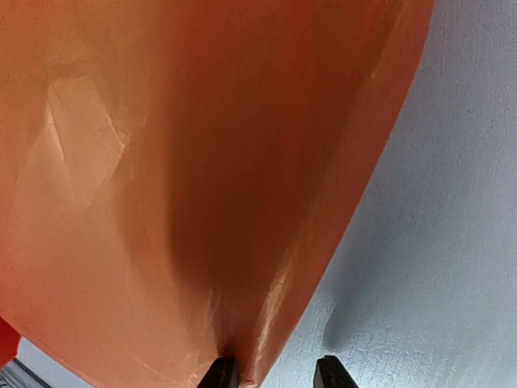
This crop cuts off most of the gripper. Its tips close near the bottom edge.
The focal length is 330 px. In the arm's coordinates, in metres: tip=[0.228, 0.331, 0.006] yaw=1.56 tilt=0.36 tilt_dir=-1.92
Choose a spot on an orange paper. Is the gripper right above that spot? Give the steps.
Orange paper: at (181, 130)
Going straight down, the gripper lands at: (291, 349)
Gap right in the picture ≈ -0.025 m
Gap up in the picture ≈ 0.071 m
Picture right, in the arm's axes = (cos(yaw), sin(yaw)) = (cos(1.56), sin(1.56)) = (0.011, 1.000)
Picture up, in the arm's axes = (-sin(yaw), cos(yaw)) = (-1.000, 0.011)
Move = gap right × picture right + gap up × picture up = -0.025 × (0.011, 1.000) + 0.071 × (-1.000, 0.011) = (-0.071, -0.024) m
New position = tip + move = (0.228, 0.331) + (-0.071, -0.024) = (0.157, 0.307) m
Distance to move = √((-0.071)² + (-0.024)²) = 0.075 m
Lined up (within 0.02 m)? 0.075 ≥ 0.02, so no
